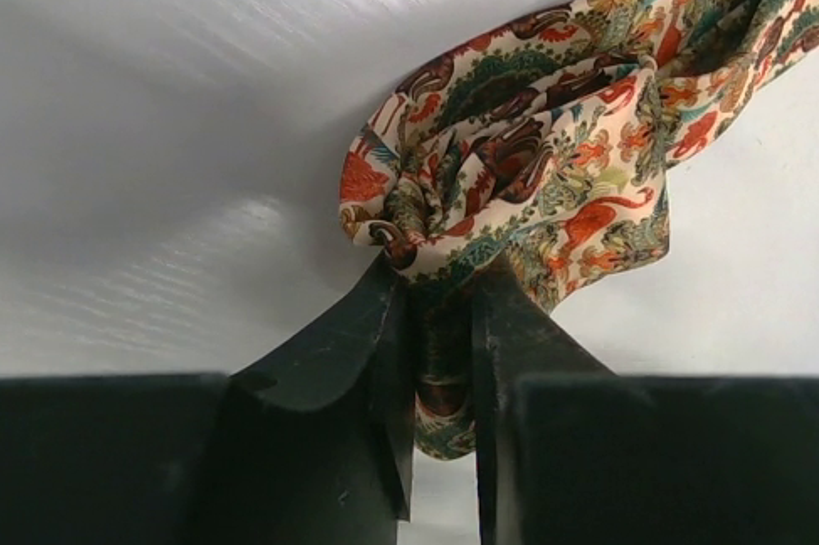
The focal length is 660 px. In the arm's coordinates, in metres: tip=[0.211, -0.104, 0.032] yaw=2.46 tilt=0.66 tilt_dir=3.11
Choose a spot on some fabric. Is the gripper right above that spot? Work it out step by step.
Fabric: pixel (527, 147)
Going straight down, the gripper lands at: (394, 200)
Error right in the image ≈ 0.014 m
Error up in the image ≈ 0.028 m
Image right, in the arm's axes = (cos(yaw), sin(yaw)) = (cos(2.46), sin(2.46)) = (-0.777, 0.630)
Image up, in the arm's axes = (-sin(yaw), cos(yaw)) = (-0.630, -0.777)
Move = error right × image right + error up × image up = 0.014 × (-0.777, 0.630) + 0.028 × (-0.630, -0.777) = (-0.029, -0.013) m
New position = tip + move = (0.211, -0.104) + (-0.029, -0.013) = (0.182, -0.117) m
Distance to move = √((-0.029)² + (-0.013)²) = 0.032 m
Lined up (within 0.02 m)? 0.032 ≥ 0.02, so no
